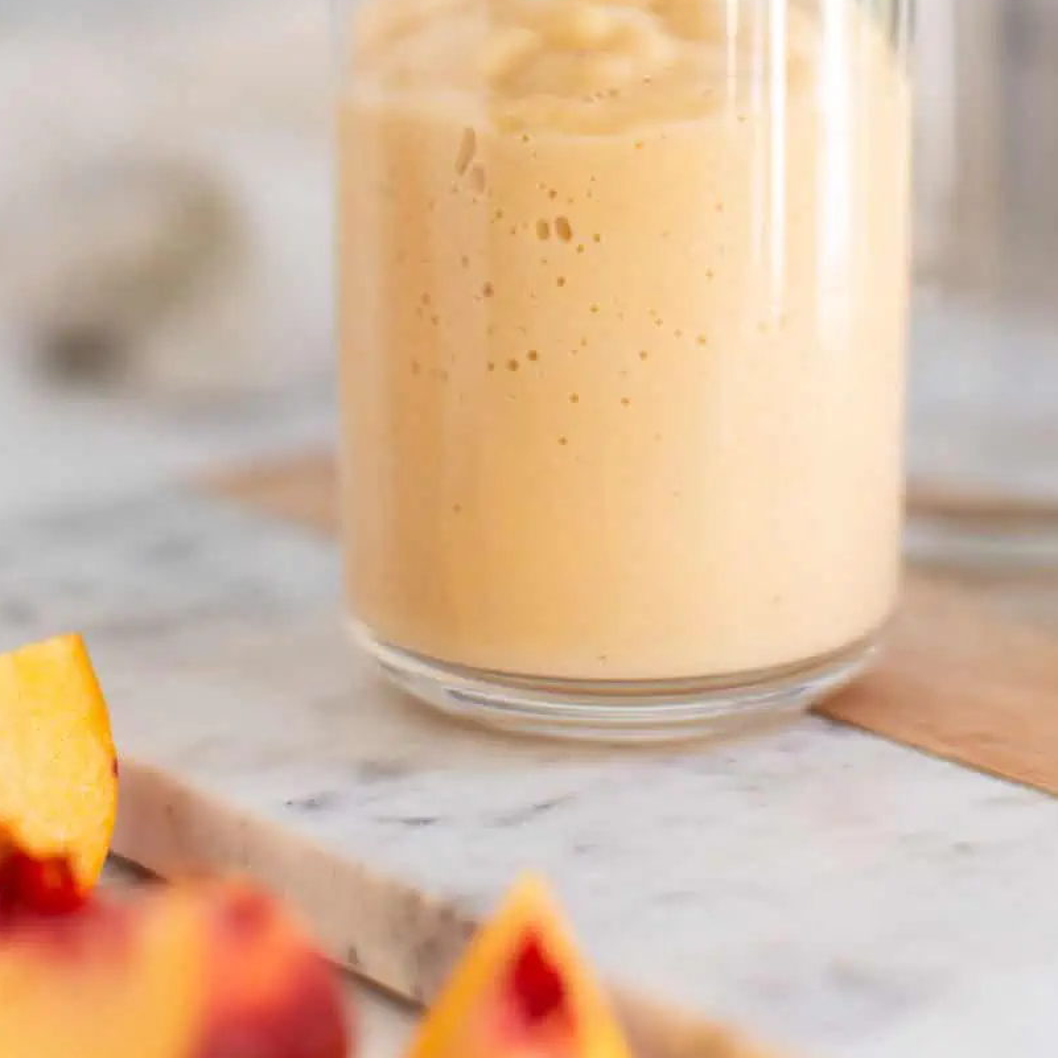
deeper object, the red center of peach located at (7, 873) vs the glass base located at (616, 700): the glass base
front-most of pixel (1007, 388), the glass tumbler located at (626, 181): the glass tumbler located at (626, 181)
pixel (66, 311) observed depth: 27.2 inches
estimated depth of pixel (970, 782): 18.0 inches
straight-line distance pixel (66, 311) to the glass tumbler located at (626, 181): 10.1 inches
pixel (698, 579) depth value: 18.2 inches
